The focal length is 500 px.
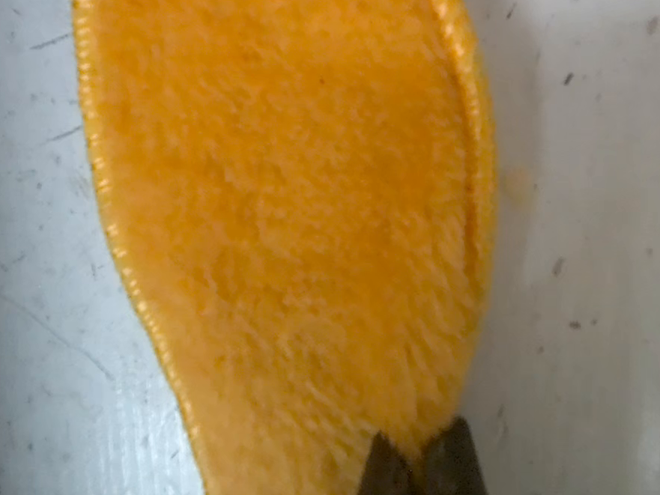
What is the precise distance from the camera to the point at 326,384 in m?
0.100

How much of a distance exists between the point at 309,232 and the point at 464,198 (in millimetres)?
29

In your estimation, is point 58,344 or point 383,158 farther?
point 58,344

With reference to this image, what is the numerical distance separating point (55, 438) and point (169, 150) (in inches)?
2.84

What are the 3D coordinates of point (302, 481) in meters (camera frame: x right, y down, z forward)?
(-0.004, 0.041, 0.106)

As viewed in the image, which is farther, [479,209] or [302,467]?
[302,467]

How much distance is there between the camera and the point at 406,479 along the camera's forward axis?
91mm

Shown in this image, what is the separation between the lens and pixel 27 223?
4.86 inches

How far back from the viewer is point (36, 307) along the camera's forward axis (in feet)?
0.418

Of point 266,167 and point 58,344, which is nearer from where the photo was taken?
point 266,167

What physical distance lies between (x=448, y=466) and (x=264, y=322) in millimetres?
41

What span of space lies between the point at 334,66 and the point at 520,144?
3.6cm

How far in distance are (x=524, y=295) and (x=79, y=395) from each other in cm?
10.0

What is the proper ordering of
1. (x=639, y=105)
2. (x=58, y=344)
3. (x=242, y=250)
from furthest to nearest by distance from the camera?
(x=58, y=344) > (x=242, y=250) > (x=639, y=105)

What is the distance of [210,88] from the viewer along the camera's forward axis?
0.094 meters

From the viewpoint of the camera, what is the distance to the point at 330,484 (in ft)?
0.341

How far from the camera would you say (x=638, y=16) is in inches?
3.02

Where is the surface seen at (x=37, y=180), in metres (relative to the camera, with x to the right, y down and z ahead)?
(-0.062, -0.015, 0.120)

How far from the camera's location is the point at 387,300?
0.093 metres

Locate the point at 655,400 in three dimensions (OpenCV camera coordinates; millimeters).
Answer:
(61, 27, 90)

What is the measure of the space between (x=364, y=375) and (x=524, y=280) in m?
0.034

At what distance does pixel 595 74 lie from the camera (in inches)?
3.18

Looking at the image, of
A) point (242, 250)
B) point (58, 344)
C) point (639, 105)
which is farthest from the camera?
point (58, 344)
